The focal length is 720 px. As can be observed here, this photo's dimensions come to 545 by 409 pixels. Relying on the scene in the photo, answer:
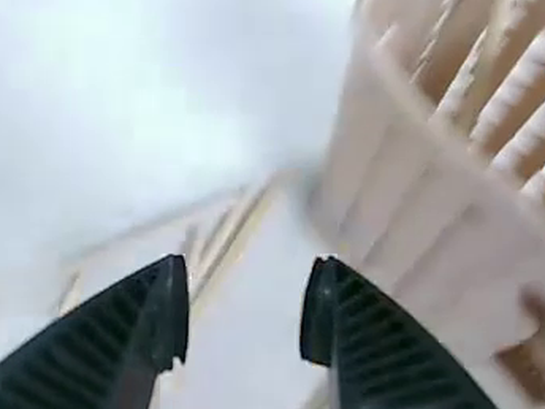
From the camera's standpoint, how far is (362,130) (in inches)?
9.34

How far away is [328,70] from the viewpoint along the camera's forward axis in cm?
35.4

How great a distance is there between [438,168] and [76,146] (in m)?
0.188

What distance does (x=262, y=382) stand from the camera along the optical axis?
30.8 cm

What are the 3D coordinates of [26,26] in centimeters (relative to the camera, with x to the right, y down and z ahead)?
(-12.6, -9.1, 35.4)

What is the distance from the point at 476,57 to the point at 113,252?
17.1 centimetres

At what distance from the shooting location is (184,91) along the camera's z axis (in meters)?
0.345

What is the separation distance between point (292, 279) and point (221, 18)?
0.136 metres

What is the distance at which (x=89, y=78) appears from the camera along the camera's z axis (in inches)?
13.59

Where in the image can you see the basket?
(496, 149)

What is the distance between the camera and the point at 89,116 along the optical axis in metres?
0.339

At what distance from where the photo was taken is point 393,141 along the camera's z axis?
0.221 meters

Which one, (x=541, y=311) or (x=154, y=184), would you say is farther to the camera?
(x=154, y=184)

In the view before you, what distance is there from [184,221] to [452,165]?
155mm

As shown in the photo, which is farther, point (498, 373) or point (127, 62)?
point (127, 62)

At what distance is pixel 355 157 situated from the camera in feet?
0.844

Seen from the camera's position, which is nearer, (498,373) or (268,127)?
(498,373)

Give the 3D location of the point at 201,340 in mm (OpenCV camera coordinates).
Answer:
(-30, 58, 311)
